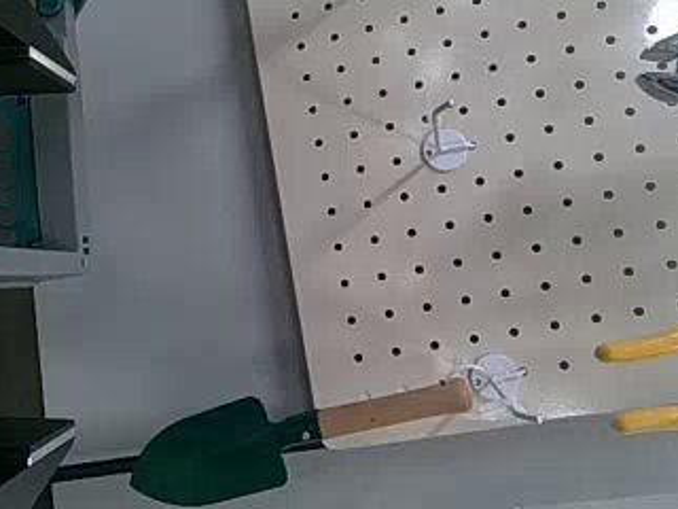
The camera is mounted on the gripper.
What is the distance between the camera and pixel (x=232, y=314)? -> In camera coordinates, pixel (x=232, y=314) has a depth of 39.8 centimeters.
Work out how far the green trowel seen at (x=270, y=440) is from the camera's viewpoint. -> The distance from the camera to the green trowel seen at (x=270, y=440) is 36.3 centimeters.
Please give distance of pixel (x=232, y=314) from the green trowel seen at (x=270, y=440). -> Measured in 3D, the distance from pixel (x=232, y=314) to the green trowel seen at (x=270, y=440) is 10.9 centimeters.
